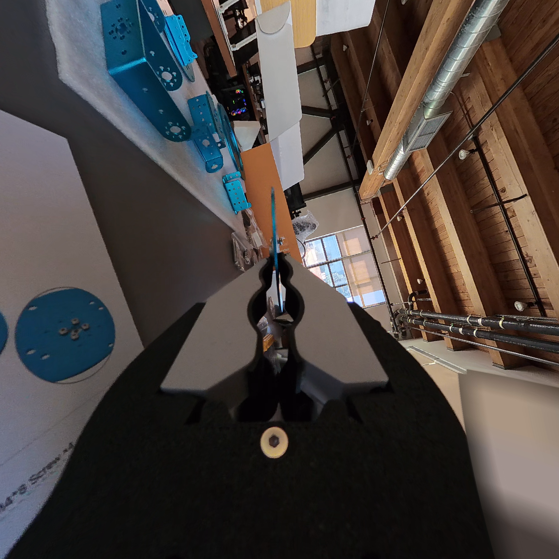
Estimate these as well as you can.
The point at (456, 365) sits 367.8 cm from the camera.
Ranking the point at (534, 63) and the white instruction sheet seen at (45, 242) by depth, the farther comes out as the point at (534, 63).
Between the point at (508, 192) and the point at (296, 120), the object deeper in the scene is the point at (508, 192).
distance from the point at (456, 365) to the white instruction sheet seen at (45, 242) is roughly 479.3 cm
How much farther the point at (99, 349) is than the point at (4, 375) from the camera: 3.0 cm.
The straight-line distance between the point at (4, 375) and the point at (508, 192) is 371.6 cm.
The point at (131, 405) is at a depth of 6.0 cm.
